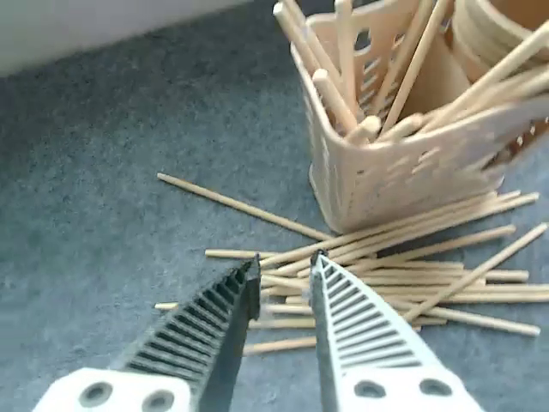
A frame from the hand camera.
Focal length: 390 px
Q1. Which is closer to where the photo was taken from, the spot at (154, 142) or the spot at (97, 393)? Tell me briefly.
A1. That would be the spot at (97, 393).

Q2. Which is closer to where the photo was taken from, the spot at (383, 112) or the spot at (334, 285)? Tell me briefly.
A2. That would be the spot at (334, 285).

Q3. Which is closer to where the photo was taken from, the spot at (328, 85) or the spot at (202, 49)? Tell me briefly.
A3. That would be the spot at (328, 85).

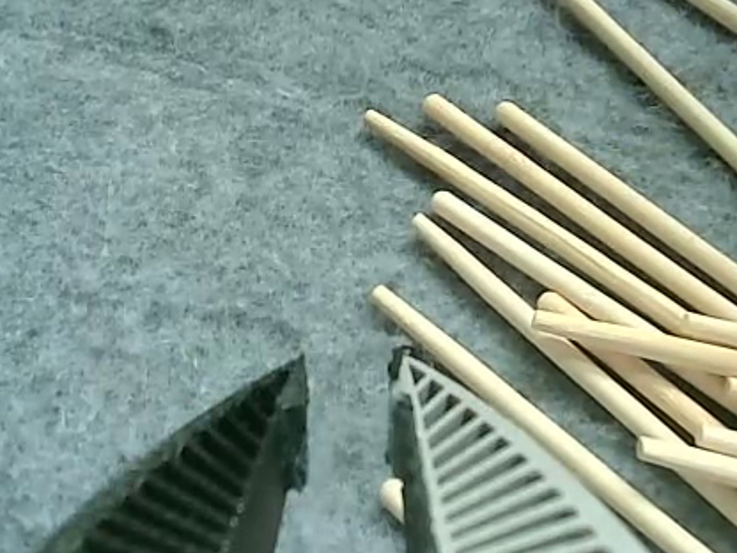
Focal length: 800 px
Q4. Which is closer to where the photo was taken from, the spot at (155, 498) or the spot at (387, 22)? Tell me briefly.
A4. That would be the spot at (155, 498).

